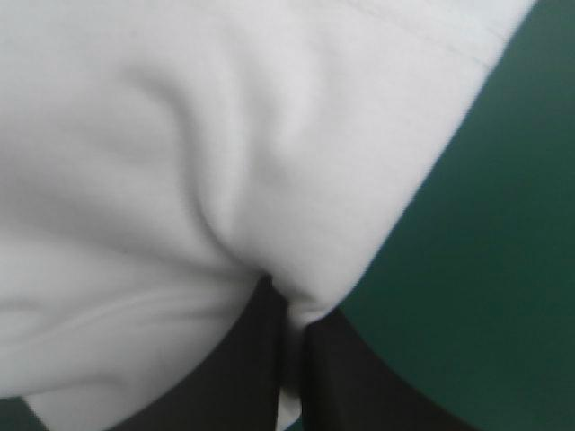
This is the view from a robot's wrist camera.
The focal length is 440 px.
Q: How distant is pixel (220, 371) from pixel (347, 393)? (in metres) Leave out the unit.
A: 0.022
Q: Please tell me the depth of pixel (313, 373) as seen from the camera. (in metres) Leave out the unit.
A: 0.086
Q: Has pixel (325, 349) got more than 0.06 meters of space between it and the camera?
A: yes
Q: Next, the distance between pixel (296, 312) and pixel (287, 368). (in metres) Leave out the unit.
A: 0.014
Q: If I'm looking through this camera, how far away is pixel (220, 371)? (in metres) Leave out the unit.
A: 0.076
